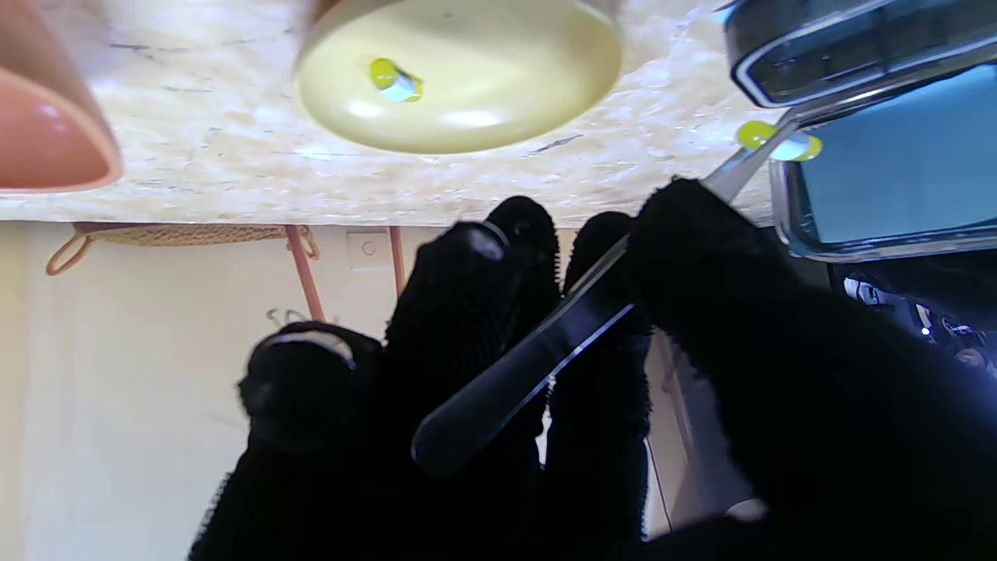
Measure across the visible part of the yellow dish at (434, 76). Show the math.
Actual size ≈ 9.6 cm
Edge pixels: (294, 76), (618, 76)
Size in the image = 618 - 294 = 324 px
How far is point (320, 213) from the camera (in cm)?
35.7
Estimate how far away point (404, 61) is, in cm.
13.8
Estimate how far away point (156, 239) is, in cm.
35.2
